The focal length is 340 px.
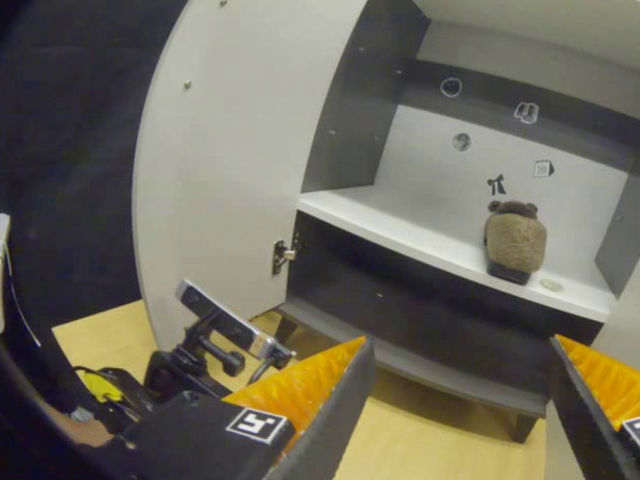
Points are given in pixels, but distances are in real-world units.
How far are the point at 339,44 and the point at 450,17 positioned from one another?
295mm

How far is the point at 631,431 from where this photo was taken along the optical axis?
0.04 meters

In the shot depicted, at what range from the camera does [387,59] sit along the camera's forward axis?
52.0 cm

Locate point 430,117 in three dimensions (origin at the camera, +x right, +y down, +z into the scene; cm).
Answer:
(21.0, -28.3, 61.0)

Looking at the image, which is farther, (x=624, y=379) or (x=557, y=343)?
(x=557, y=343)

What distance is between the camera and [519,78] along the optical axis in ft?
1.56

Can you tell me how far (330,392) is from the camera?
11.0 cm

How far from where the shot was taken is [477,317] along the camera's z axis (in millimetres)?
581

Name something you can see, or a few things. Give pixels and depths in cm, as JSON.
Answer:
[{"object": "pale shelf", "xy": [458, 248], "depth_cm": 43.2}, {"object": "shoe cabinet", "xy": [542, 18], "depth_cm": 33.1}]

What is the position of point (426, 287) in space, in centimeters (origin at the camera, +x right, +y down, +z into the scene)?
(22.0, 11.6, 67.8)

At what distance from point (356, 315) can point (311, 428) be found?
48.7 cm

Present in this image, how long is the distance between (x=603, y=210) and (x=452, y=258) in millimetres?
351

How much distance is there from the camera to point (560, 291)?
0.32m

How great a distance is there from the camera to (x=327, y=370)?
126 millimetres

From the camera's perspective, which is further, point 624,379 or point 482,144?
point 482,144

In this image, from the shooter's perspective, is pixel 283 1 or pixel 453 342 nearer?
pixel 283 1

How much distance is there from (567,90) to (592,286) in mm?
413

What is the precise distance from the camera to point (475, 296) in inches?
24.03
